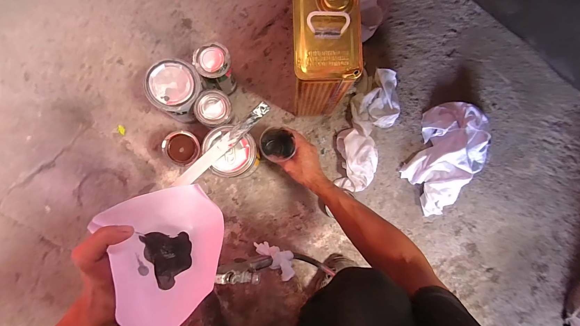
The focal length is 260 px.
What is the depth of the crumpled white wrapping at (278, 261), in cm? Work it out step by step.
Edge pixels: (254, 242), (290, 278)
Physical size ≈ 9.6 cm
Size in the image = sqrt((290 - 254)^2 + (278 - 242)^2) = 51 px
Distance = focal length * physical size / size in the image = 260 * 9.6 / 51 = 48.9 cm
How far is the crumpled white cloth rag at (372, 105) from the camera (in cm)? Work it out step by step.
Edge pixels: (365, 71), (365, 134)
Physical size ≈ 15.4 cm
Size in the image = 134 - 71 = 63 px
Distance = focal length * physical size / size in the image = 260 * 15.4 / 63 = 63.6 cm
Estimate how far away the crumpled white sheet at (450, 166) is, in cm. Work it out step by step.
Edge pixels: (472, 104), (425, 216)
Physical size ≈ 29.8 cm
Size in the image = sqrt((472 - 425)^2 + (216 - 104)^2) = 121 px
Distance = focal length * physical size / size in the image = 260 * 29.8 / 121 = 64.0 cm
